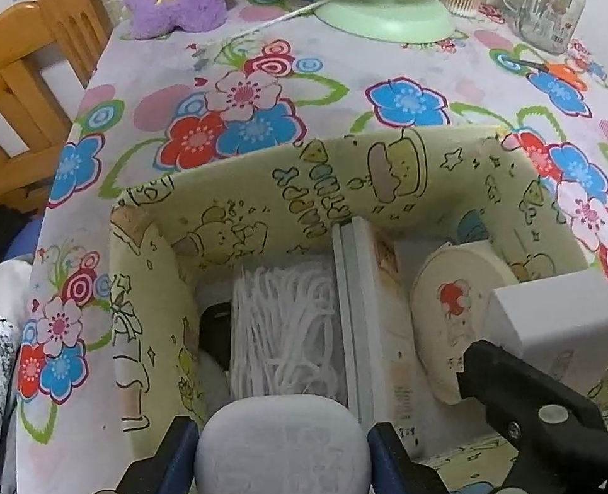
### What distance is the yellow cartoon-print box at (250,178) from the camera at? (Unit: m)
Estimated at 0.165 m.

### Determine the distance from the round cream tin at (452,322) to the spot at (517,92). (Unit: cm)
It comes to 31.6 cm.

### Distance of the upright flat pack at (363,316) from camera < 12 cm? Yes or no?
No.

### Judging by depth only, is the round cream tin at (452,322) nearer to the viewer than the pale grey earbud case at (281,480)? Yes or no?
No.

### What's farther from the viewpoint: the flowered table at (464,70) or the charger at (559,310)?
Farther: the flowered table

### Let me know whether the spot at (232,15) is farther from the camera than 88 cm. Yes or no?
No.

